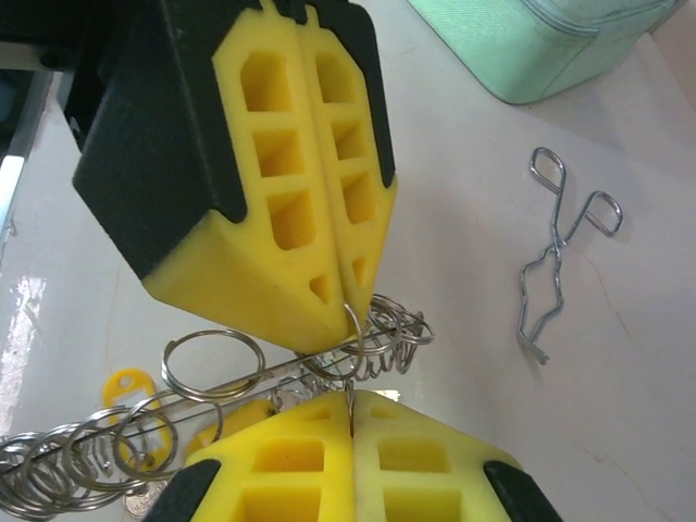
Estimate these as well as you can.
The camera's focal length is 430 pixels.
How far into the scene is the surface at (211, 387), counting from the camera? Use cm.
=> around 21.7 cm
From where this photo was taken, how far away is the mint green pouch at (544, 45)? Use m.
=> around 0.364 m
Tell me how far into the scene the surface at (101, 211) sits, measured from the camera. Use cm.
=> around 8.9 cm
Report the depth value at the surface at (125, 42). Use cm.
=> around 6.6 cm
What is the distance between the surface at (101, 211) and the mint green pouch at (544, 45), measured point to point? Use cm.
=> around 39.5 cm
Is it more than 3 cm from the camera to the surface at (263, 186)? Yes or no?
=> yes
